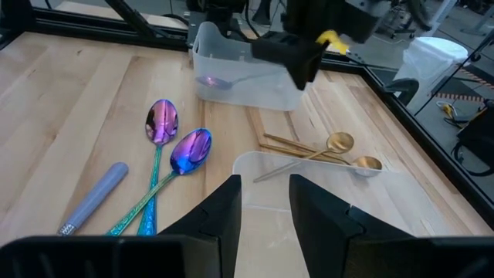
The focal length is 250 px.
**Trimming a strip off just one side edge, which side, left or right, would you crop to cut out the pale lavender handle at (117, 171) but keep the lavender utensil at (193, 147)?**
left

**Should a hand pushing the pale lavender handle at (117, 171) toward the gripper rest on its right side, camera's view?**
no

